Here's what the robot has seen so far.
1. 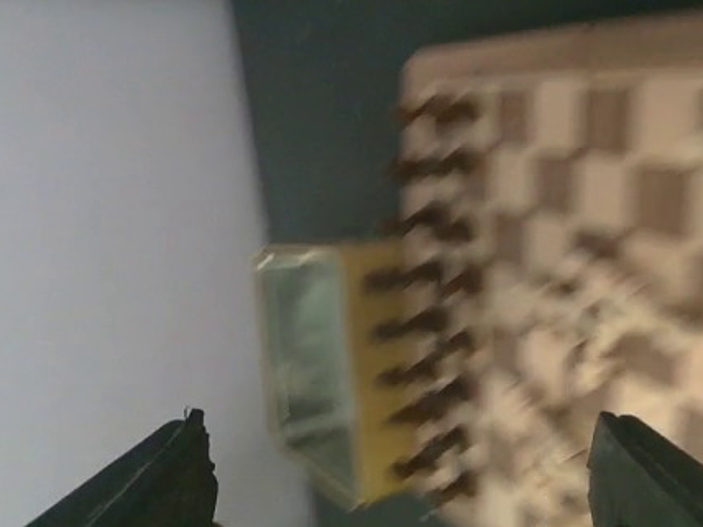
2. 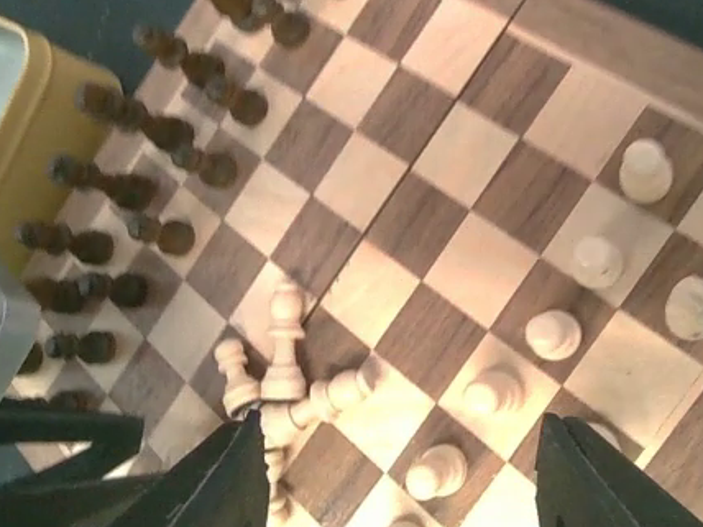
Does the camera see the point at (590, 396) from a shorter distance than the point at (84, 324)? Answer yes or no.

Yes.

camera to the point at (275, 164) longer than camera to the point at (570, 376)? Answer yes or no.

Yes.

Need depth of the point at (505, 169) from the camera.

221 mm.

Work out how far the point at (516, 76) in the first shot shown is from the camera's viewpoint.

306 mm.

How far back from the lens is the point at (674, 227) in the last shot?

195 mm.

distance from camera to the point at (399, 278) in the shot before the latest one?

368 mm.

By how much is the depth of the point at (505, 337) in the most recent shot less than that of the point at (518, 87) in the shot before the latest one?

91 mm.

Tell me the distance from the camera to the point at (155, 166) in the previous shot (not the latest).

766 mm.

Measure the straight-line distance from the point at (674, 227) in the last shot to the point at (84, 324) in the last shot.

246 mm.

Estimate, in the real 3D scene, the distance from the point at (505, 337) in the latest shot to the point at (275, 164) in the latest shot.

116 mm.

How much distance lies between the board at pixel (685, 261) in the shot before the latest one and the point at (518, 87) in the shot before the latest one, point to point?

118 mm.

